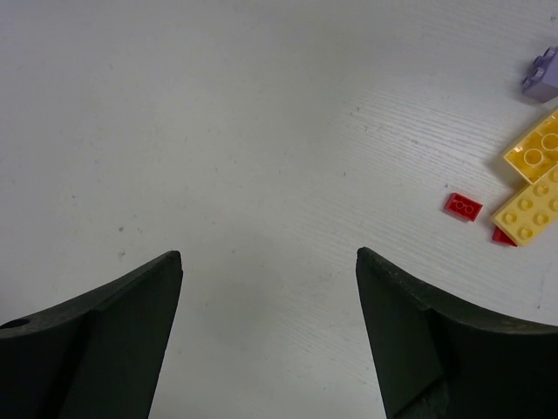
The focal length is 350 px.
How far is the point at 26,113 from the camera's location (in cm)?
38.9

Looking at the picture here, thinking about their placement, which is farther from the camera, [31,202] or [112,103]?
[31,202]

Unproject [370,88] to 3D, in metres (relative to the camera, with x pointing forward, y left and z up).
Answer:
(0.305, -0.079, 0.109)

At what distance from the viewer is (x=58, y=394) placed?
2.67 inches

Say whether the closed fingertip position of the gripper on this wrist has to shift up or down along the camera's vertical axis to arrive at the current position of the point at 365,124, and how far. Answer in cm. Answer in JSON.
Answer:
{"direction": "up", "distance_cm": 9.7}

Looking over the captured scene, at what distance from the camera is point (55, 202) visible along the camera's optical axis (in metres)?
0.385

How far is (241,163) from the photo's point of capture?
33.4 centimetres

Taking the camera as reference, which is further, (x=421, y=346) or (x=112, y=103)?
(x=112, y=103)

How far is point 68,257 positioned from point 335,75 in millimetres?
345

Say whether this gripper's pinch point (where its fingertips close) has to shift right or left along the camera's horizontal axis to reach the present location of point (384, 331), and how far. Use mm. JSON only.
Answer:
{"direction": "right", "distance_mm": 38}

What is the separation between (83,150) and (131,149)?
6.0 centimetres

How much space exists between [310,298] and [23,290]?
34.0 centimetres

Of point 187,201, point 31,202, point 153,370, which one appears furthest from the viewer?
point 31,202

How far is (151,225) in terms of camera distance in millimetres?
359

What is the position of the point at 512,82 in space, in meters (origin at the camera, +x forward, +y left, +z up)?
(0.280, -0.190, 0.106)

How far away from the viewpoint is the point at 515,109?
28.0cm

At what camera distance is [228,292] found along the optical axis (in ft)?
1.125

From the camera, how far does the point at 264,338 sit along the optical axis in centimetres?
33.6

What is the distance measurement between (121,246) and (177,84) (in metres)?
0.180

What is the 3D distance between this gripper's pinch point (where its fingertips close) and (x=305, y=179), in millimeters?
181

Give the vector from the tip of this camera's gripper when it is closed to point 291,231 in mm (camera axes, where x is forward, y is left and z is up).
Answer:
(177, -15, 1)

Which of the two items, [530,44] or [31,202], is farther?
[31,202]

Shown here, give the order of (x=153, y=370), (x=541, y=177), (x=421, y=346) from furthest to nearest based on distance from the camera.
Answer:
1. (x=541, y=177)
2. (x=153, y=370)
3. (x=421, y=346)

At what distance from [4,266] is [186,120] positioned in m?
0.288

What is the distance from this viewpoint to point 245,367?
1.123ft

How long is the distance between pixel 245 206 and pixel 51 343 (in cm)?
27.2

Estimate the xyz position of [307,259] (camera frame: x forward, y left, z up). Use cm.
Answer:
(32.4, -2.5, -4.5)
